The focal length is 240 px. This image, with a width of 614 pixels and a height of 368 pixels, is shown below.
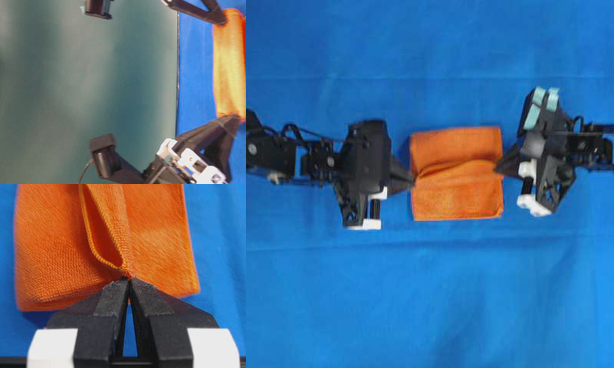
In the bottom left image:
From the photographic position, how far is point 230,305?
19.7cm

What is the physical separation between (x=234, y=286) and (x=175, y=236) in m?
0.064

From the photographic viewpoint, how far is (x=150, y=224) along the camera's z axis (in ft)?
0.681

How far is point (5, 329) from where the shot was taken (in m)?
0.199

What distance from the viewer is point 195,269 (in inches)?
8.04

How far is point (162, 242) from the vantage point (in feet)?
0.661

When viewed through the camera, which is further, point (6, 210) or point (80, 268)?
point (6, 210)

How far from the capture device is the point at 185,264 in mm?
196

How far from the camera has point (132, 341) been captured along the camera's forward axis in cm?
19.5

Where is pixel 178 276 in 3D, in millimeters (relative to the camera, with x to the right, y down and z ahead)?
(47, 1, 193)

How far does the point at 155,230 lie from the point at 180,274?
0.140 feet

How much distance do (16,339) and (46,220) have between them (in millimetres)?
98

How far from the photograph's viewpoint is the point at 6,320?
20.1cm

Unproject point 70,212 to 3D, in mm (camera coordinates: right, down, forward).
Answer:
(-36, -46, 182)

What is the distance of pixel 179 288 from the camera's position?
0.628 feet

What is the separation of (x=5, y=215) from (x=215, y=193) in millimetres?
198

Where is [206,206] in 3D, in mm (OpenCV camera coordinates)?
(80, -62, 222)

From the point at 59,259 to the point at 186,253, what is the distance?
101mm

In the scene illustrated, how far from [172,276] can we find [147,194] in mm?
78

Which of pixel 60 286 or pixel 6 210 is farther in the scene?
pixel 6 210
